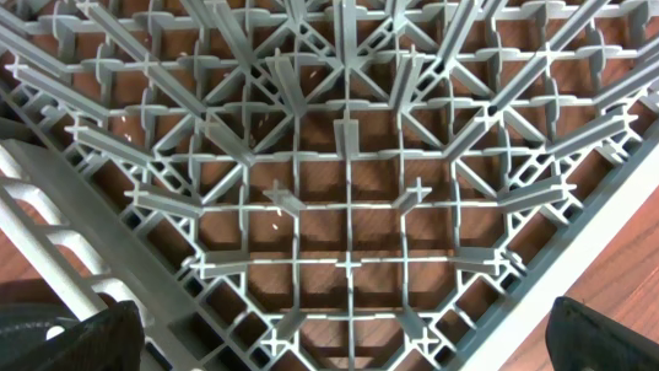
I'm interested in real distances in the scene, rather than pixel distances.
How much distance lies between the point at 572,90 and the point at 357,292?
0.22 m

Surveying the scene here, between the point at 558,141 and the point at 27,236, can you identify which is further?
the point at 558,141

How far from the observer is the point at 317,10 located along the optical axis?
1.031ft

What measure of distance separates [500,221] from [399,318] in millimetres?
105

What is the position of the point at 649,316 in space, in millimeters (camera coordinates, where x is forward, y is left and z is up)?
(276, -232, -95)

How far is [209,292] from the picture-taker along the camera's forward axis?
0.28 metres

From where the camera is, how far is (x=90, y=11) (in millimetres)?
244

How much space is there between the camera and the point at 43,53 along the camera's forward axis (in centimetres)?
29.7

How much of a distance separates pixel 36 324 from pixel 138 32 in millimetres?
227

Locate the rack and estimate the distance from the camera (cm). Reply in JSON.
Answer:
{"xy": [349, 152], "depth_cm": 26.2}

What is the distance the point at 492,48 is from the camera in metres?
0.29

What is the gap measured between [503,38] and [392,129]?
0.12m

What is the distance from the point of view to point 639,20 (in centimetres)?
28.9

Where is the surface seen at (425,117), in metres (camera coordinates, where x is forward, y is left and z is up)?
(0.300, -0.073, 0.052)

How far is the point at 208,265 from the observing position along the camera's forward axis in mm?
260

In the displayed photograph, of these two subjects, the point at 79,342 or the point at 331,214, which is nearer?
the point at 79,342

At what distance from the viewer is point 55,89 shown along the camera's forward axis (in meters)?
0.26

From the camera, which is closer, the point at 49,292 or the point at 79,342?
the point at 79,342
